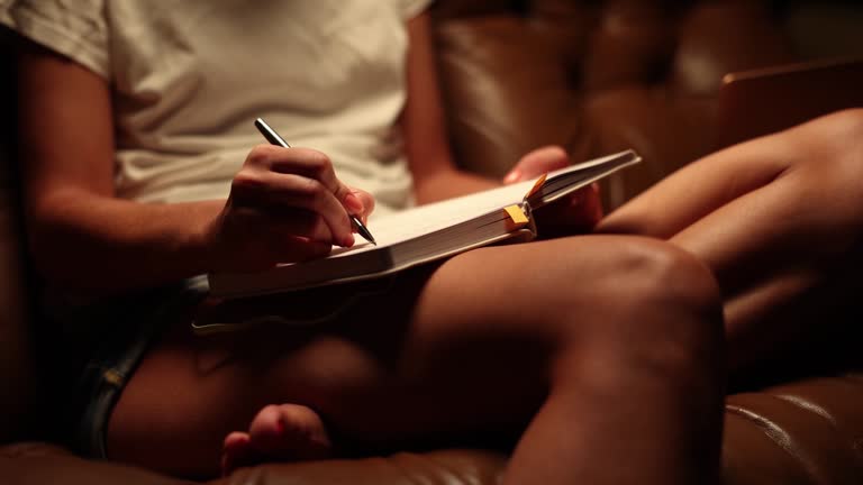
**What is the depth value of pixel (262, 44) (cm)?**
Pixel (262, 44) has a depth from the camera of 84.2 cm.

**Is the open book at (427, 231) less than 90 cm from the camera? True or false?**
True.

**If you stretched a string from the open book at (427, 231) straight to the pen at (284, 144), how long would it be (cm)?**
The segment joining the open book at (427, 231) and the pen at (284, 144) has a length of 10.6 cm.

